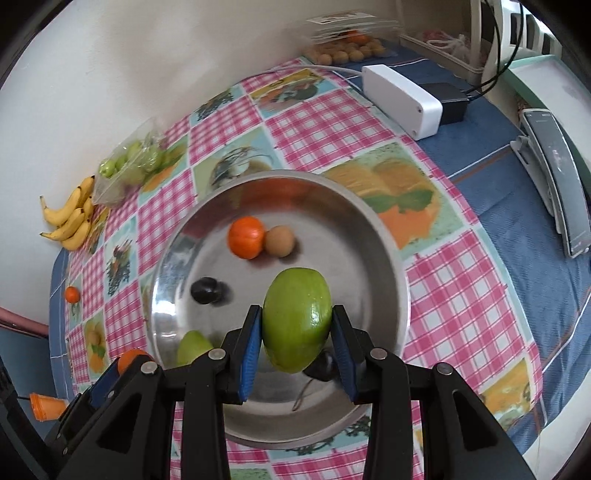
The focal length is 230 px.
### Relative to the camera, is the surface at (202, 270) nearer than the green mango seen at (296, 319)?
no

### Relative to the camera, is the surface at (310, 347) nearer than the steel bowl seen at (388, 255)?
yes

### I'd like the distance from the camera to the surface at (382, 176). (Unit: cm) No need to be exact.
~20cm

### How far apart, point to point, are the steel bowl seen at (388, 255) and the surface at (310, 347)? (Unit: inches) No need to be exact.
~3in

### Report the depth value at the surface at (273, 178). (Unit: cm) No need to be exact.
~19cm

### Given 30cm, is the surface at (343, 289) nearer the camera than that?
yes

